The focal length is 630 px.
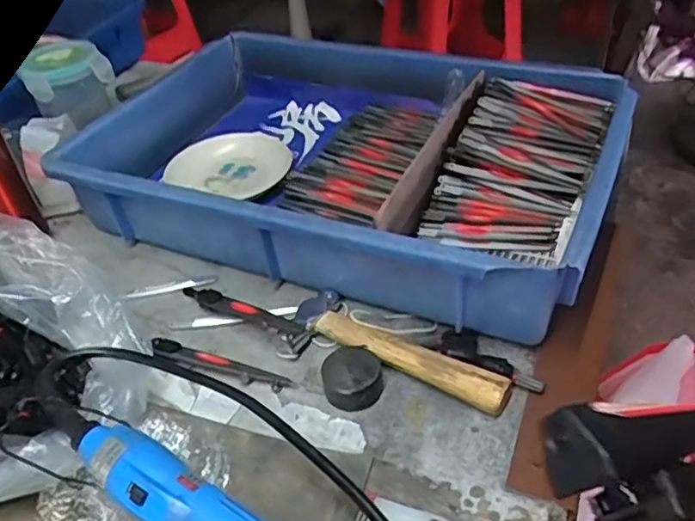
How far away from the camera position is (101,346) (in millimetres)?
419

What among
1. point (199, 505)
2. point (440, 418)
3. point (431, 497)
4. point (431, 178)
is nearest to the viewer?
point (199, 505)

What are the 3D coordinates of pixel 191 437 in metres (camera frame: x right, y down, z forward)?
(-0.095, 0.107, 0.380)

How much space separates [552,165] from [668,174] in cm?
153.2

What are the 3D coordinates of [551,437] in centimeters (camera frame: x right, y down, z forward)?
(7.8, 6.7, 23.7)

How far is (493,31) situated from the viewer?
2.530m

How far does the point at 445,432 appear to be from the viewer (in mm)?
382

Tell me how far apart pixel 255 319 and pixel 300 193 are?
0.468 ft

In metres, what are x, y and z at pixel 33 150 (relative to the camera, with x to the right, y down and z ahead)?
(-0.285, -0.100, 0.567)

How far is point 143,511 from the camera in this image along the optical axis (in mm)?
308

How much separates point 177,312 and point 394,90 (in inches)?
13.41

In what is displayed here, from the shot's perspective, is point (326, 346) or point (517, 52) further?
point (517, 52)

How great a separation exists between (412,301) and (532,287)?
91mm

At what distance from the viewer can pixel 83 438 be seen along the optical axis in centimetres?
35.2

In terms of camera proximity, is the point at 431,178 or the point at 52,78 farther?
the point at 52,78

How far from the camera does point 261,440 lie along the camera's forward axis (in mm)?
383

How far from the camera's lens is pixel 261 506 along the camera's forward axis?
13.99 inches

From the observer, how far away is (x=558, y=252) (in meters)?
0.466

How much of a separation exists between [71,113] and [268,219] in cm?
33.4

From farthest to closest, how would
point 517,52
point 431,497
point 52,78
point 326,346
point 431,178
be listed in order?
1. point 517,52
2. point 52,78
3. point 431,178
4. point 326,346
5. point 431,497

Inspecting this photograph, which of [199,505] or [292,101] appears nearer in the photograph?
[199,505]

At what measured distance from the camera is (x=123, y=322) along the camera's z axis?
42.2 centimetres

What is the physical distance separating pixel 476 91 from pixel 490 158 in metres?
0.094
